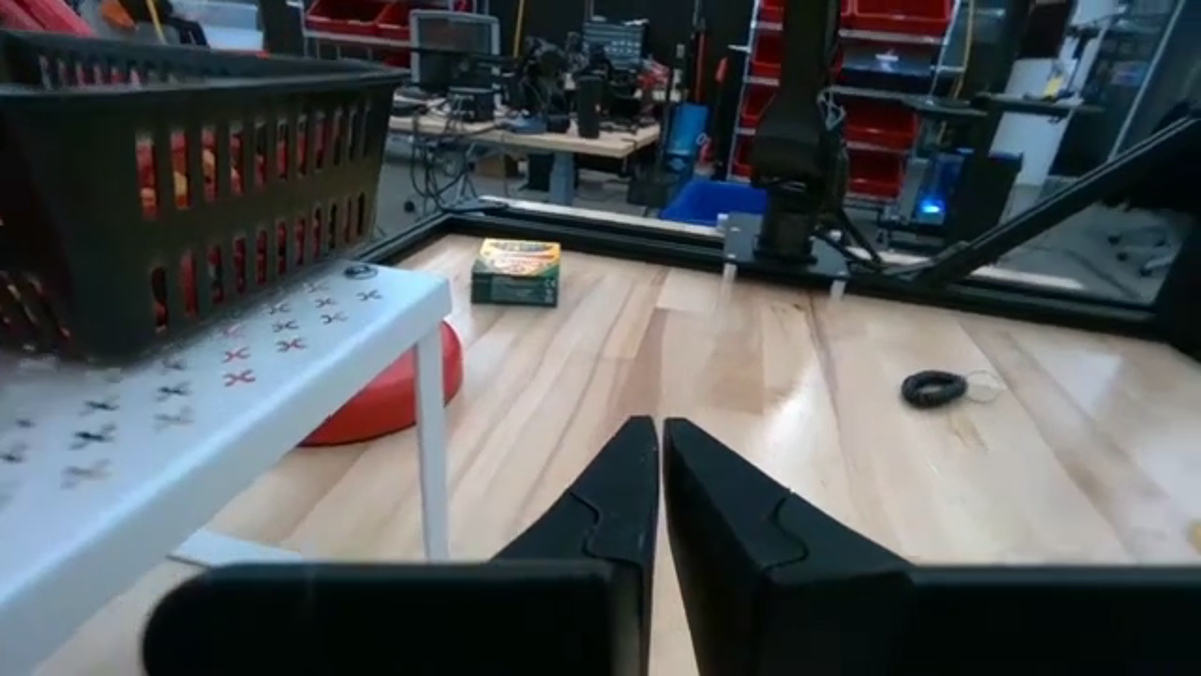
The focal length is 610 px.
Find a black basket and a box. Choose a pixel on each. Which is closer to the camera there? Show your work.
Black basket: at (194, 156), depth ≈ 11.3 cm
Box: at (515, 271), depth ≈ 51.2 cm
Comparison: 11.3 < 51.2
Answer: black basket
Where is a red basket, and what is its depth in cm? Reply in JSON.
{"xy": [877, 168], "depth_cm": 359.4}
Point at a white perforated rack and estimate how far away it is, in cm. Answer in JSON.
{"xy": [136, 444], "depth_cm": 10.1}
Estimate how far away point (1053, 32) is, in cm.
315.6
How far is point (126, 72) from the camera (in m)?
0.192
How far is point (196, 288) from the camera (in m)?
0.127
